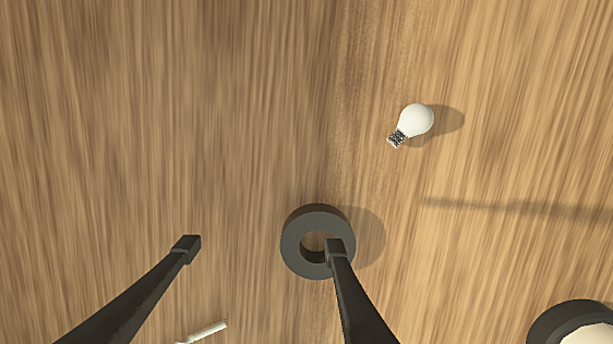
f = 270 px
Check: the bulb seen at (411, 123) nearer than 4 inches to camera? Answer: no
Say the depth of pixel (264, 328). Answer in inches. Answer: 10.7 inches, roughly.
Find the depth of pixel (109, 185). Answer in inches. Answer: The camera is 9.1 inches from pixel (109, 185).
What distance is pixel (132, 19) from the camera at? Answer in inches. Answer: Roughly 7.7 inches from the viewpoint.
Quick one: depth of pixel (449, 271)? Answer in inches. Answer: Around 10.2 inches.
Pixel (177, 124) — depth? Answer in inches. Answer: Somewhere near 8.6 inches.
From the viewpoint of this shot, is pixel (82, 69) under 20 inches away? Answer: yes
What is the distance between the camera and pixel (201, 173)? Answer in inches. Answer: That's 9.0 inches.
